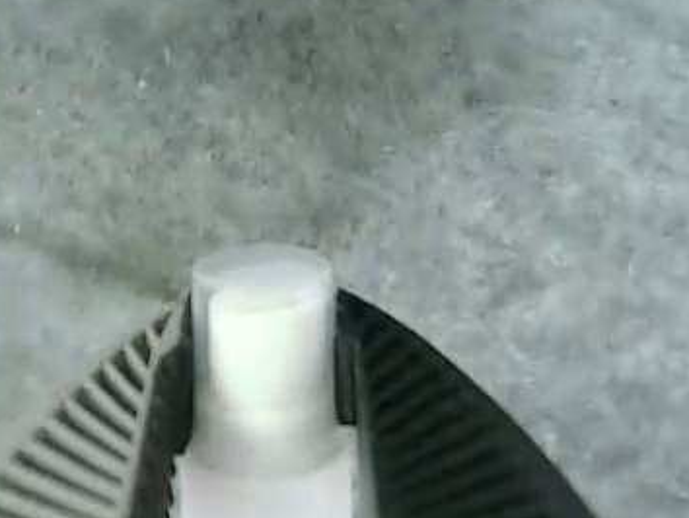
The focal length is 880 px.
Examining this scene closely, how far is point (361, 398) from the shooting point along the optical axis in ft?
0.37

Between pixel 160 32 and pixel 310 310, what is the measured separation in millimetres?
57

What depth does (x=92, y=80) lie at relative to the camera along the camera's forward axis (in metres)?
0.14

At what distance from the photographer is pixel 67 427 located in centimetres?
10.4

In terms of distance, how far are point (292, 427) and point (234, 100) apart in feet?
0.19

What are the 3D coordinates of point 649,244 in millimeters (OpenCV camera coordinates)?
(58, -3, 170)

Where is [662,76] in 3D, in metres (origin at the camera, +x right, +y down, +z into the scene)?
(0.057, -0.033, 0.159)

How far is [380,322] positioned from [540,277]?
5.2 centimetres

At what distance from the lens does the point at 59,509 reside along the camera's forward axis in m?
0.09

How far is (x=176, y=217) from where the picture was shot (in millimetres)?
154

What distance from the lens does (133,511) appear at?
0.09m

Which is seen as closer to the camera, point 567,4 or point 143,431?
point 143,431

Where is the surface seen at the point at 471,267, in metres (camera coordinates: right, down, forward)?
(0.024, 0.002, 0.166)

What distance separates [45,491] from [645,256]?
0.395ft

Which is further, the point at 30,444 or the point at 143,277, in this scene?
the point at 143,277

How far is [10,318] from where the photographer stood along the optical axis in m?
0.16

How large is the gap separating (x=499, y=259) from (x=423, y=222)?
0.055ft

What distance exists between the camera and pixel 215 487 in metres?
0.12

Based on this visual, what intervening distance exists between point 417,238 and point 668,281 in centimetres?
5.1

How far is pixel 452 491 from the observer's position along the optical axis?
97 mm
